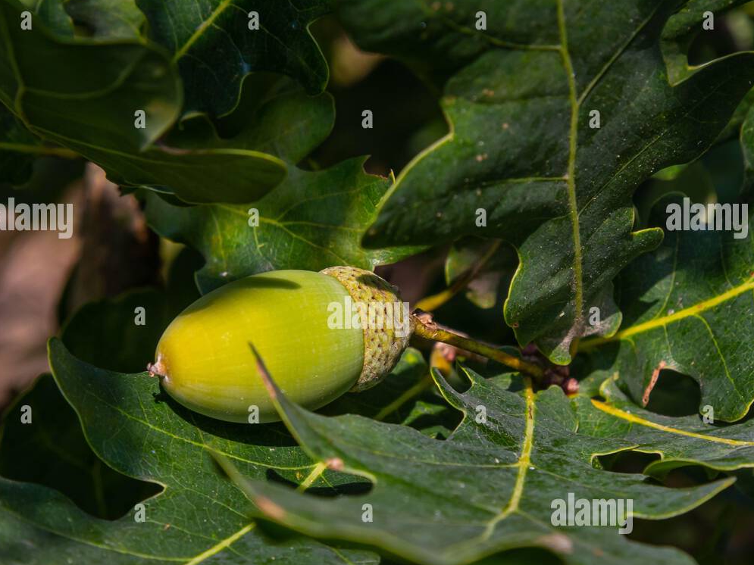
the acorn at pixel x=286, y=340 camera distance (cm) = 15
line length the acorn cap at pixel x=377, y=321 to the green oak leaf at pixel x=486, y=492 (cm) = 3
the green oak leaf at pixel x=486, y=492 camera distance (cm) = 14
point-to-point distance the brown twig at pixel x=470, y=344–the acorn at pixel x=286, y=340 (cm) = 3
